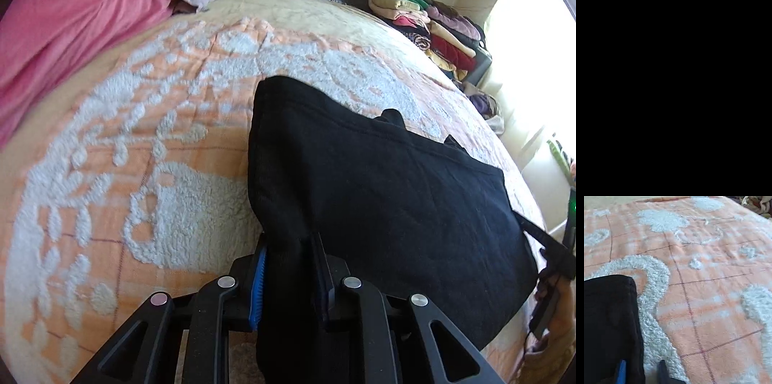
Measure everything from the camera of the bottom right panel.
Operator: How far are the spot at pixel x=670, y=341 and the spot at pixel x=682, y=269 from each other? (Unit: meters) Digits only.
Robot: 0.095
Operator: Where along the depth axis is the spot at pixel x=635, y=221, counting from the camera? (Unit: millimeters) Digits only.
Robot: 333
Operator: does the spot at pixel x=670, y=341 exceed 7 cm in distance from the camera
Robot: yep
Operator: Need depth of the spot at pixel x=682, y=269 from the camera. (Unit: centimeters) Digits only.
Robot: 20.4
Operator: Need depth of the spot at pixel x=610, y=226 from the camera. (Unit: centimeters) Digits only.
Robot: 32.1
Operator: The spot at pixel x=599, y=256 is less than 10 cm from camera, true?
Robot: nope
